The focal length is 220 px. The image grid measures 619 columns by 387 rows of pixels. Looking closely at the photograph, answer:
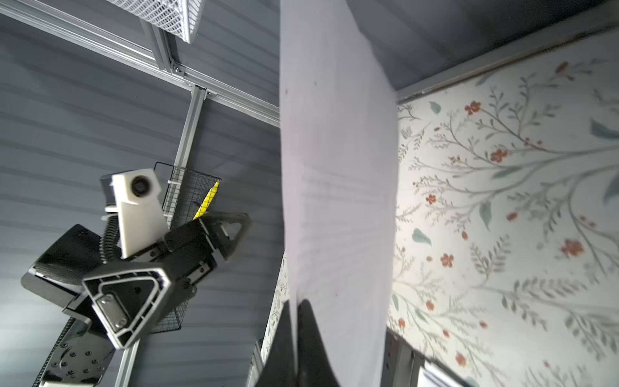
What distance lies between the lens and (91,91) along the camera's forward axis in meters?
0.544

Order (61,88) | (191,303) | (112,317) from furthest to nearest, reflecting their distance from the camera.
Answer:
(191,303)
(61,88)
(112,317)

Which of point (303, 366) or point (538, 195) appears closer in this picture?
point (303, 366)

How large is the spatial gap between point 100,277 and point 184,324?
63.4cm

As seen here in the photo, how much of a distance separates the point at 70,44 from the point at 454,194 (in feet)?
2.827

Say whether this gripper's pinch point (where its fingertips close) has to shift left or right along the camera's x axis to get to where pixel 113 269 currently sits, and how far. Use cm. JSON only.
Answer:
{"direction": "left", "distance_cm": 14.4}

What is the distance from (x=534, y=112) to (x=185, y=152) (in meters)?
0.698

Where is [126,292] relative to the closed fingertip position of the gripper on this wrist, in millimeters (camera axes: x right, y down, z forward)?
(-141, 30, 84)

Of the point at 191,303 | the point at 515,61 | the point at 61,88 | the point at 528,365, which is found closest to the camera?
the point at 528,365

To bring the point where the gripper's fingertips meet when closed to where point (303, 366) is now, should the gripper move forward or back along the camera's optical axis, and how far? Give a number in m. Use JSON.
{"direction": "back", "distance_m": 0.034}

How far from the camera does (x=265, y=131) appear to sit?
737 millimetres

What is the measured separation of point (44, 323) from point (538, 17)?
1.063 meters

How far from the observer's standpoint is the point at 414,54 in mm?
356

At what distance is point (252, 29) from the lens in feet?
1.296

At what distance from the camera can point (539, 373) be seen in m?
0.193

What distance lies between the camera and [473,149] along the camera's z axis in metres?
0.281

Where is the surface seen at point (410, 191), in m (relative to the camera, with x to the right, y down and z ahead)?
(0.181, 0.004, 0.351)

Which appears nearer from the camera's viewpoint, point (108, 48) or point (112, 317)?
point (112, 317)

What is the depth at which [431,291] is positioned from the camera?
288 millimetres

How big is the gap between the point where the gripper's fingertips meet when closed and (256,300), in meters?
0.750

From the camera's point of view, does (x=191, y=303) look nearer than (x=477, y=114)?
No

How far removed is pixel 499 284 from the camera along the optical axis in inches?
9.03

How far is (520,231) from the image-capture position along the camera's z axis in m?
0.224

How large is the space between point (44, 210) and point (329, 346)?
29.14 inches

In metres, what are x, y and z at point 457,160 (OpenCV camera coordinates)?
(0.217, -0.037, 0.295)

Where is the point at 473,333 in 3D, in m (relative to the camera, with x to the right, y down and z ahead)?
(0.193, 0.150, 0.239)

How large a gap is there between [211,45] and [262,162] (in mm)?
345
